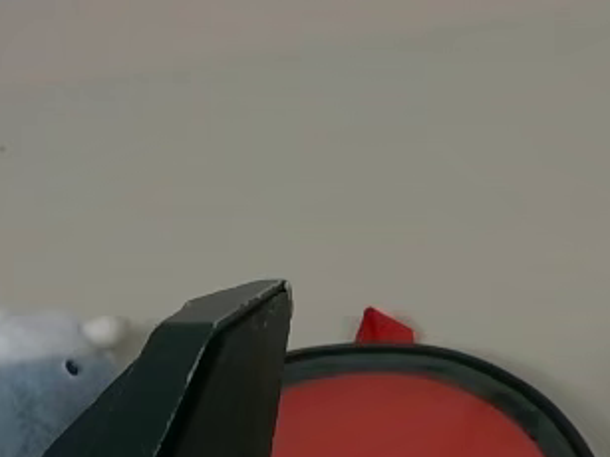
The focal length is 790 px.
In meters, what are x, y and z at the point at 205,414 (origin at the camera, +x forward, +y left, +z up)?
(0.072, 0.009, -0.017)

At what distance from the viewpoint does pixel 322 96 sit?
1.440 feet

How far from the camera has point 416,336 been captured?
0.287 m

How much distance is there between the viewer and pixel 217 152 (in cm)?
42.5

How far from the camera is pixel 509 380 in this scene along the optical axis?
0.242m

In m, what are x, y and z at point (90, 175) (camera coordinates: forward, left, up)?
(0.445, 0.114, 0.029)

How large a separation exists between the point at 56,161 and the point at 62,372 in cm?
22.8

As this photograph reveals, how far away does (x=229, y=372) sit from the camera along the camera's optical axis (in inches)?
3.09

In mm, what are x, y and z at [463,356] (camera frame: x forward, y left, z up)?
(253, -52, -42)

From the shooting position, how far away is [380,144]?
387 mm

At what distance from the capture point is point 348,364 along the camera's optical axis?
0.269 metres

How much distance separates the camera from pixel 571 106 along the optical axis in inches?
14.56

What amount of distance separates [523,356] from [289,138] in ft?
0.637

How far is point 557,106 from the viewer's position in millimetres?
373

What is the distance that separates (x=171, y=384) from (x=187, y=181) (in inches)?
13.54

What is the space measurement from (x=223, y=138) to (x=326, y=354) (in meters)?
0.191
